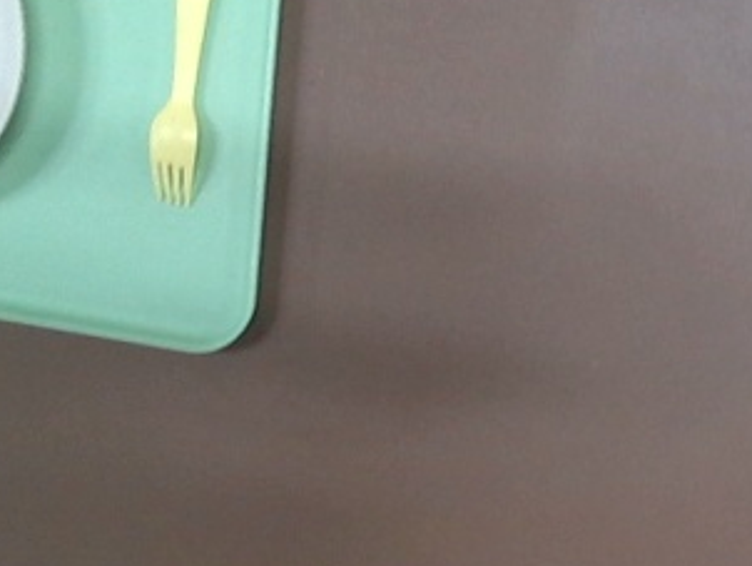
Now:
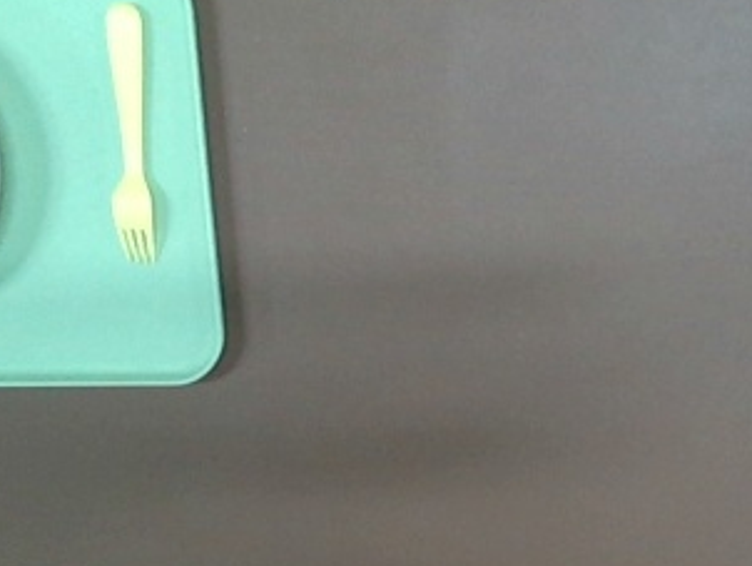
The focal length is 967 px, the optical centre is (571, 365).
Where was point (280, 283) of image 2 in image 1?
[331, 254]
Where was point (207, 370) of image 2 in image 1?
[231, 339]
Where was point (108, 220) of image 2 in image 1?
[143, 148]
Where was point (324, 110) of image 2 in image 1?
[420, 66]
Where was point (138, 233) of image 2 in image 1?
[175, 169]
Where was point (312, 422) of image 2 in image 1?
[340, 417]
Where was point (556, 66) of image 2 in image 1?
[700, 65]
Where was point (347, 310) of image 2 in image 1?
[403, 299]
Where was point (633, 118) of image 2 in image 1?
out of view
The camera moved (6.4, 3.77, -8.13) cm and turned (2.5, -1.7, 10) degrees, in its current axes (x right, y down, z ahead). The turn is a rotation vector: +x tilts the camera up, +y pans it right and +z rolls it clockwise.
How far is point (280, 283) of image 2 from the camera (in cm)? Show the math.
Match in image 1: (331, 254)
Lens distortion: small
With the camera's turn undone = (331, 254) rotated by (-2.5, 1.7, -10) degrees = (350, 337)
Shift in x = 350 - 280 = 70 px
Pixels from centre = 350 - 571 = -221 px
Depth = (focal length · move right - pixels from centre · move ahead) / shift = (967 · 6.4 - (-221) · (-8.13)) / 70 = (6188.8 - 1796.73) / 70 = 4392.07 / 70 = 62.7 cm
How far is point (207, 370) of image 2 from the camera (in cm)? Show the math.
Match in image 1: (231, 339)
Lens distortion: small
With the camera's turn undone = (231, 339) rotated by (-2.5, 1.7, -10) degrees = (267, 437)
Shift in y = 437 - 370 = 67 px
Pixels from centre = 437 - 365 = 72 px
Depth = (focal length · move down - pixels from centre · move ahead) / shift = (967 · 3.77 - 72 · (-8.13)) / 67 = (3645.59 - (-585.36)) / 67 = 4230.95 / 67 = 63.1 cm
